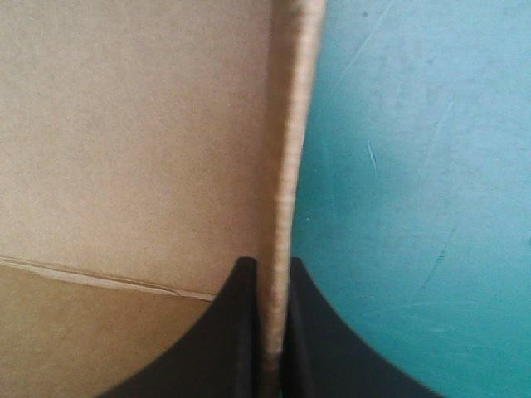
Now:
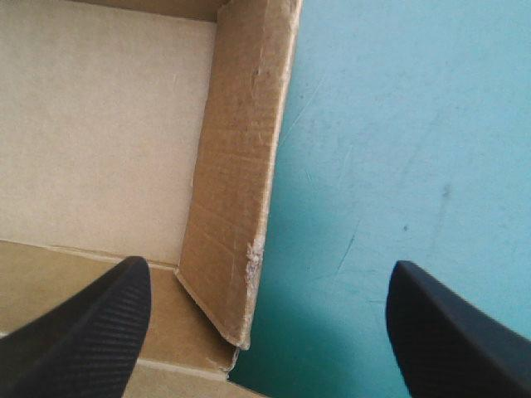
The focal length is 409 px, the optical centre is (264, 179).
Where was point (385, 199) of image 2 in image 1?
[503, 194]
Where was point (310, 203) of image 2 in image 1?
[373, 200]
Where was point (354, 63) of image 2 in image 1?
out of view
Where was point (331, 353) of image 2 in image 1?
out of view
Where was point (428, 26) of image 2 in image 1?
out of view
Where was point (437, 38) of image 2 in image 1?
out of view
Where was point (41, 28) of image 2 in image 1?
out of view
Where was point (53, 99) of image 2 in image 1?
out of view
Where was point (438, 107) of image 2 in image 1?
out of view
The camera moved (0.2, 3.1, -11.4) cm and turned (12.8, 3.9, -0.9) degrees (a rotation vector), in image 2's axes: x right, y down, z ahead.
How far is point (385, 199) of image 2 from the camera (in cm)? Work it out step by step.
In image 1: (503, 194)
Lens distortion: small
Corrected for the turn = (503, 194) rotated by (-12.8, -3.9, 0.9) degrees = (473, 289)
Parallax in y = 289 − 199 = 90 px
Pixels from centre = 289 − 179 = 110 px
Depth = (focal length × move down − pixels from centre × move ahead) ÷ parallax = (409 × 3.1 − 110 × (-11.4)) ÷ 90 = (1267.9 − (-1254)) ÷ 90 = 2521.9 ÷ 90 = 28.0 cm
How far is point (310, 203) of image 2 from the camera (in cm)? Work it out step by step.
In image 1: (373, 200)
Lens distortion: small
Corrected for the turn = (373, 200) rotated by (-12.8, -3.9, 0.9) degrees = (346, 295)
Parallax in y = 295 − 203 = 92 px
Pixels from centre = 295 − 179 = 116 px
Depth = (focal length × move down − pixels from centre × move ahead) ÷ parallax = (409 × 3.1 − 116 × (-11.4)) ÷ 92 = (1267.9 − (-1322.4)) ÷ 92 = 2590.3 ÷ 92 = 28.2 cm
